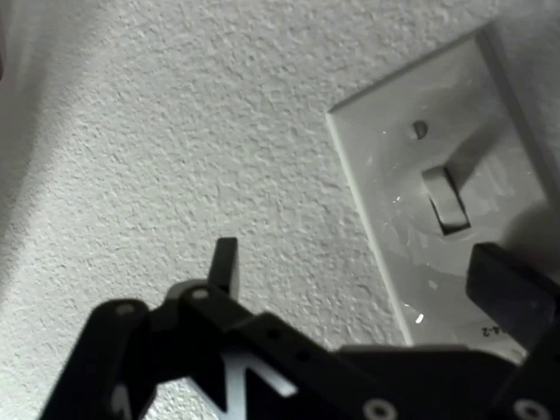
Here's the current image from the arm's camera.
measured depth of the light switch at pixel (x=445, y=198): 16.5 cm
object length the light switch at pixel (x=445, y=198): 2.6 cm
